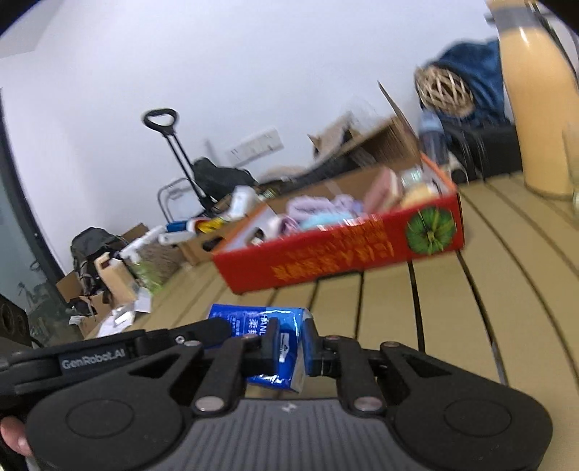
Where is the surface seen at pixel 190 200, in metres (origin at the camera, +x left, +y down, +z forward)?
(0.508, -0.310, 1.275)

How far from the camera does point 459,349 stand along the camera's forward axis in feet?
0.54

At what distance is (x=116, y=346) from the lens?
0.527 feet

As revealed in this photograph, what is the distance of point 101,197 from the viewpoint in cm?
142.9

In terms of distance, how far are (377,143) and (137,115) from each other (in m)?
1.23

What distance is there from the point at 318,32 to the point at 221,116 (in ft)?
1.80

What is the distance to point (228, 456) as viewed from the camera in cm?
3.9

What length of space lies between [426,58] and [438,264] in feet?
2.99

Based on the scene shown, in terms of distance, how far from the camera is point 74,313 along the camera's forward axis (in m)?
1.21

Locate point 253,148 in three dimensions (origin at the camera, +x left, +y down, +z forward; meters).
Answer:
(0.159, -0.481, 1.065)

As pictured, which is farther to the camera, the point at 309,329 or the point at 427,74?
the point at 427,74

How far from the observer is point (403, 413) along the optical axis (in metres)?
0.05

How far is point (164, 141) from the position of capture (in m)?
1.14

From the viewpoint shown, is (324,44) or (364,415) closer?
(364,415)

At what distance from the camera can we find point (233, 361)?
8.0cm

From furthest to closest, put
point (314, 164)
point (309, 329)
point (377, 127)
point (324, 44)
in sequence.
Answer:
1. point (324, 44)
2. point (314, 164)
3. point (377, 127)
4. point (309, 329)

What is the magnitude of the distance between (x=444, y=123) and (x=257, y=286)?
598 millimetres

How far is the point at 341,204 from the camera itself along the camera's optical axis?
1.238 feet

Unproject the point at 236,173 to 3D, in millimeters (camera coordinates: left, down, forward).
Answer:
(202, -329, 948)

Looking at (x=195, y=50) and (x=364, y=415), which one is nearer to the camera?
(x=364, y=415)

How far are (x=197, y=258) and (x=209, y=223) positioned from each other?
0.300 ft

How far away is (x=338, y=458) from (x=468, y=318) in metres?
0.20

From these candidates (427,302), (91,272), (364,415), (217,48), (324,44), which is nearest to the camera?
(364,415)
